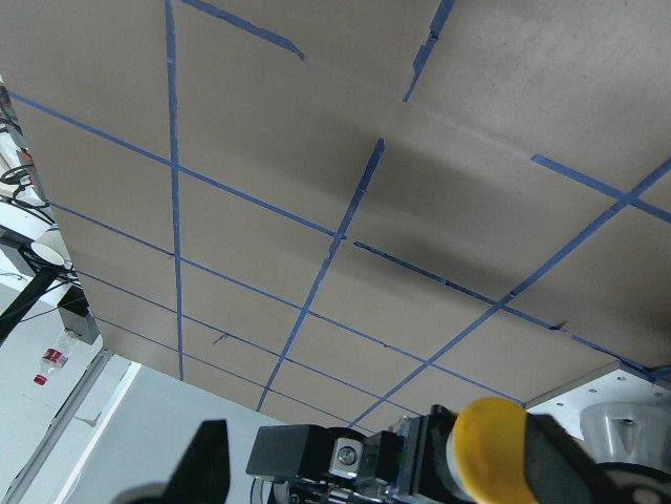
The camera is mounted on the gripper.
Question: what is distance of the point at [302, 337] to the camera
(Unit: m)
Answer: ~0.953 meters

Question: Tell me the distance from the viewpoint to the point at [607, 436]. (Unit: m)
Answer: ~0.745 meters

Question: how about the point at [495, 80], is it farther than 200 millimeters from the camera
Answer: yes

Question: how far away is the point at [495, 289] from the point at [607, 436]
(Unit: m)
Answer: ~0.324 meters

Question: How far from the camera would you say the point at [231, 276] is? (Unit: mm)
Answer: ~846 millimeters

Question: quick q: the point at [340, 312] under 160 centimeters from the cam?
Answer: yes

